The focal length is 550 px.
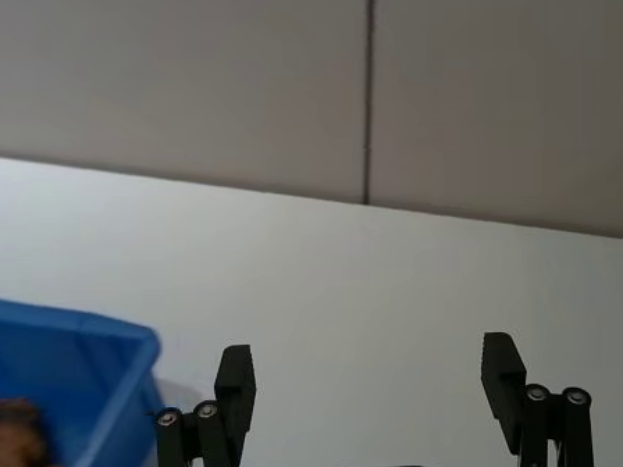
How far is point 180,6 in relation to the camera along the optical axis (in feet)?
1.469

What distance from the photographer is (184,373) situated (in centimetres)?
39.6

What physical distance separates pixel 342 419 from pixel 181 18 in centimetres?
33.9

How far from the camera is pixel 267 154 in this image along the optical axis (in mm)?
524

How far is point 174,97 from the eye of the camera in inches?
20.06

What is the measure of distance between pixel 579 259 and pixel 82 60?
478 mm

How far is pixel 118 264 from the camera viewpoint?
48.0 centimetres

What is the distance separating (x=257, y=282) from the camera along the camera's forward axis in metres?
0.457

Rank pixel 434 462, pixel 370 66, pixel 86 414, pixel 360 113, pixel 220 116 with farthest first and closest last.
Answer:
pixel 220 116 → pixel 360 113 → pixel 370 66 → pixel 86 414 → pixel 434 462

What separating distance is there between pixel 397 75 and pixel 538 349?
0.238 meters

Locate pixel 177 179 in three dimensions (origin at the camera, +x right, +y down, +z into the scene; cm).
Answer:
(-13.7, -5.6, 57.5)

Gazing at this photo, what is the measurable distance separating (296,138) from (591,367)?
306mm

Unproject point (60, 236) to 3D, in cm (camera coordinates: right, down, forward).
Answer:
(-22.5, 0.3, 50.8)

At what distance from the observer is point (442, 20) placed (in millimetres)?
396

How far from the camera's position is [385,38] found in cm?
41.7

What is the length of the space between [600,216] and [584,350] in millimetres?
140

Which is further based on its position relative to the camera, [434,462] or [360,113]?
[360,113]

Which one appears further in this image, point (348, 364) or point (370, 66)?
point (370, 66)

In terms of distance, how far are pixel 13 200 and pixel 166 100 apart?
0.183 metres

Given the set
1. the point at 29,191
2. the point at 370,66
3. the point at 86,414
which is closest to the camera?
the point at 86,414

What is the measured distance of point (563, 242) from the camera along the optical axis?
0.472 m

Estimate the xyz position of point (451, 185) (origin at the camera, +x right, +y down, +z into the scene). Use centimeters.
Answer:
(12.7, -4.4, 48.9)
